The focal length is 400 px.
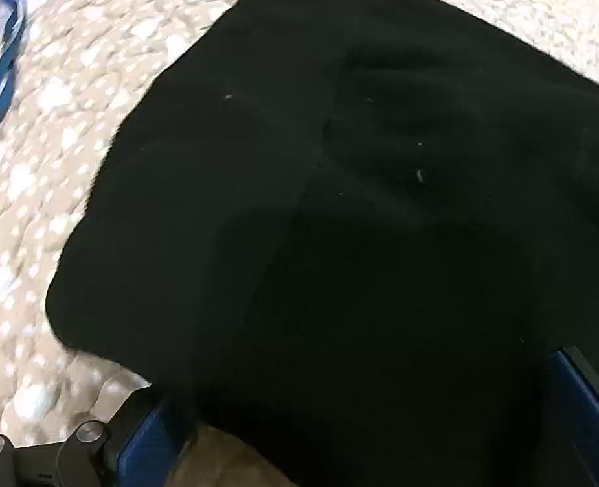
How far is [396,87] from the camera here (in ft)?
0.483

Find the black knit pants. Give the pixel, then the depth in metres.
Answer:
(418,240), 0.118 metres

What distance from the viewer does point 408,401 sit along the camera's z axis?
103mm

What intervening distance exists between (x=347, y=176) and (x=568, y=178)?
0.095m

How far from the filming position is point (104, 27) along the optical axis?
0.543ft

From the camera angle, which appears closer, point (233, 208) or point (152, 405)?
point (152, 405)

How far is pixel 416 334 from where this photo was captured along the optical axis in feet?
0.356

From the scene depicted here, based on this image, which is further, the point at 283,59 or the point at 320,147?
the point at 283,59

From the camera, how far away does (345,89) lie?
150 mm

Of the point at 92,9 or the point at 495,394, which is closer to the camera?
the point at 495,394

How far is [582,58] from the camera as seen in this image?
0.785ft

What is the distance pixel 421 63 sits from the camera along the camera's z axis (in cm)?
15.7

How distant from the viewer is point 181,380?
3.93 inches

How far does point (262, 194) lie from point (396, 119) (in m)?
0.059

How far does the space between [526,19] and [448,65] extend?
0.592 feet

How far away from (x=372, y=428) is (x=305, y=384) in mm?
22

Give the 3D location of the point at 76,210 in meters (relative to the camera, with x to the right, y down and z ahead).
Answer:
(-0.080, -0.011, 0.126)

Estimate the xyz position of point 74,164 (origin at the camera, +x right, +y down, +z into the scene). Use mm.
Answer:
(-87, -29, 134)
